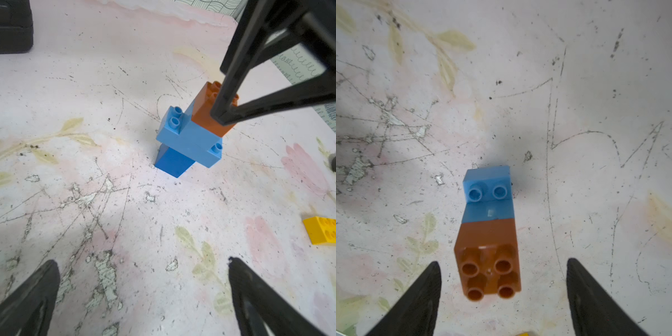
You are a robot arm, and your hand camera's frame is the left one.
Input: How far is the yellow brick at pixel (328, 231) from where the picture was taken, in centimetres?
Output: 27.9cm
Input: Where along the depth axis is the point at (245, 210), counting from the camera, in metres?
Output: 0.258m
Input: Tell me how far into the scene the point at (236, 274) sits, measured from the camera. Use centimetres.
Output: 9.4cm
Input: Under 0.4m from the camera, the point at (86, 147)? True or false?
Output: true
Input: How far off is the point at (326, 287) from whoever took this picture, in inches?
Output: 10.3in
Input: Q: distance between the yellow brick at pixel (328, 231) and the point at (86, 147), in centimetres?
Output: 32.4cm
